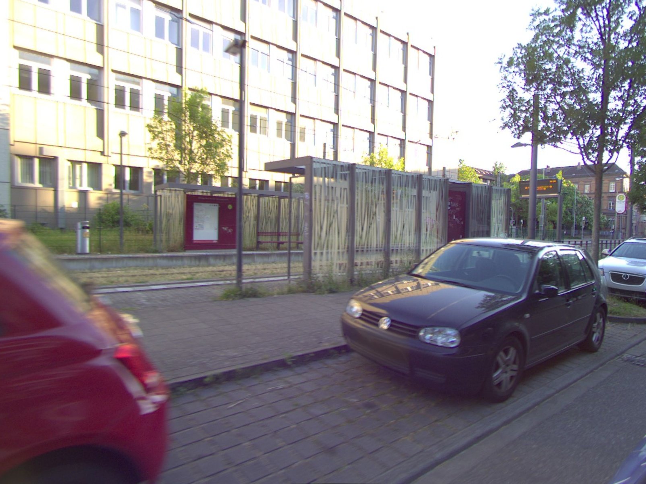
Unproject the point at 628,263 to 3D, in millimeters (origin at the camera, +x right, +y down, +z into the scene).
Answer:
(6691, 445, 8539)

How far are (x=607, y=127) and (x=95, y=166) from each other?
24.8m

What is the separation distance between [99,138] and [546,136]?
76.7 feet

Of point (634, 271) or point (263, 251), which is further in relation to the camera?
point (263, 251)

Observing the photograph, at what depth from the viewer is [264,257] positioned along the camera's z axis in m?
17.5

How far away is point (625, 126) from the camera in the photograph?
8052 millimetres

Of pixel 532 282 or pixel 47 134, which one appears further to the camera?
pixel 47 134

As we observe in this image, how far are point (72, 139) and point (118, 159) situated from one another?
245cm

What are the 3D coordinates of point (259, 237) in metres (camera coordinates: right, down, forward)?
(-3.73, -0.24, 23.65)

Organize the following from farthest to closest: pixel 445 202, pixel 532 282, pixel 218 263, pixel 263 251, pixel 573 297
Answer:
1. pixel 263 251
2. pixel 218 263
3. pixel 445 202
4. pixel 573 297
5. pixel 532 282

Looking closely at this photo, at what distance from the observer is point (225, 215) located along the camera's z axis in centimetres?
1840

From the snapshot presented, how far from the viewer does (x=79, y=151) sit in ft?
74.6

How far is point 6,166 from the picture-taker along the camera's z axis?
18627 mm

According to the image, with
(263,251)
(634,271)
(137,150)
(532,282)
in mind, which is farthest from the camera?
(137,150)

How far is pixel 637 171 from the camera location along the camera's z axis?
17020 millimetres

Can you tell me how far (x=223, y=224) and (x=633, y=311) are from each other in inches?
602

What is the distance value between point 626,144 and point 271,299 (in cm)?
807

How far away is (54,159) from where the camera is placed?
22.3 meters

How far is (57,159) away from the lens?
22.1 m

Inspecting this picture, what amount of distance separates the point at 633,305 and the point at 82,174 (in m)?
25.5

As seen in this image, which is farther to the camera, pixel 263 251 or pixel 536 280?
pixel 263 251

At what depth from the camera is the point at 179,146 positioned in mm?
18643

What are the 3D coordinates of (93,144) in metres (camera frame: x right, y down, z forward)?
(-12.97, -5.34, 23.08)
